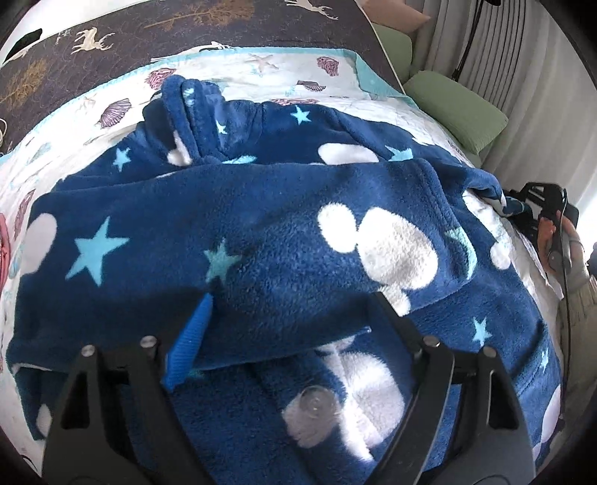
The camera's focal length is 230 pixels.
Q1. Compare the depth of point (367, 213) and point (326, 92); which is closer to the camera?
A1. Point (367, 213)

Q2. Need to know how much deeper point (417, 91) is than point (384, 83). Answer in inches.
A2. 4.5 inches

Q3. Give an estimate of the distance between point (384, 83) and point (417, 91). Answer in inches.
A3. 10.9 inches

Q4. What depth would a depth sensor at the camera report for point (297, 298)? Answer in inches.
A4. 4.1 inches

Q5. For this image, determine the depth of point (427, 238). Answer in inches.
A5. 4.9 inches

